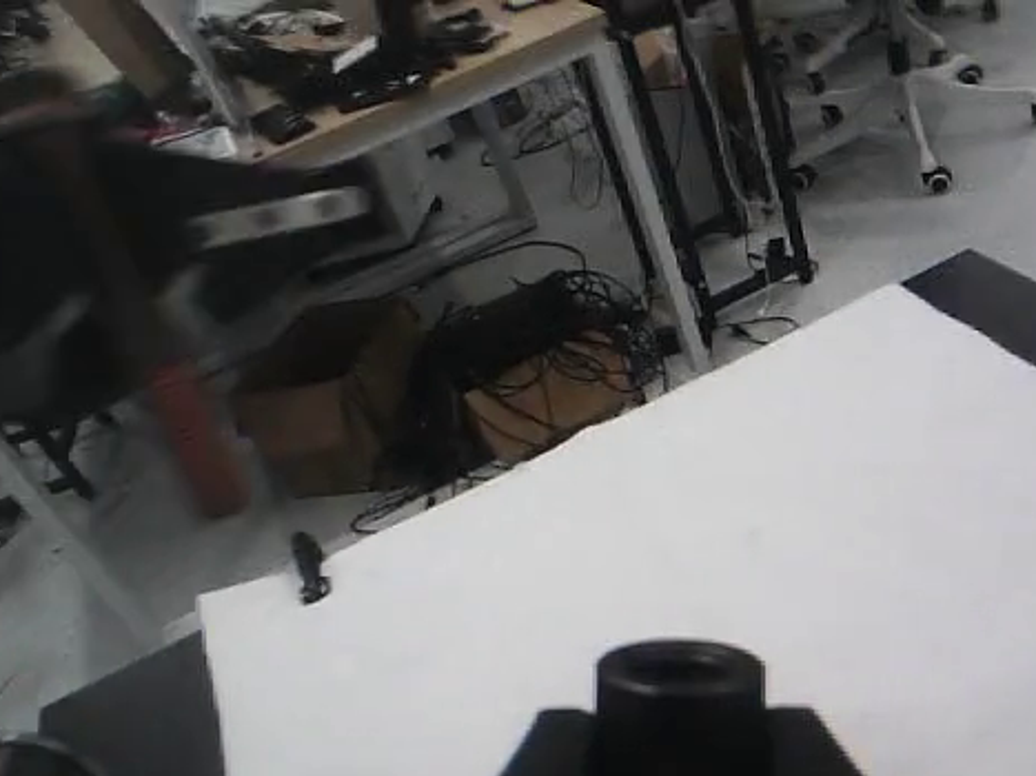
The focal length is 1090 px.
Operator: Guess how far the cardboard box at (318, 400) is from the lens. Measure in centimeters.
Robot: around 203.9 cm
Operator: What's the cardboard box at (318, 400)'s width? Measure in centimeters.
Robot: around 32.4 cm
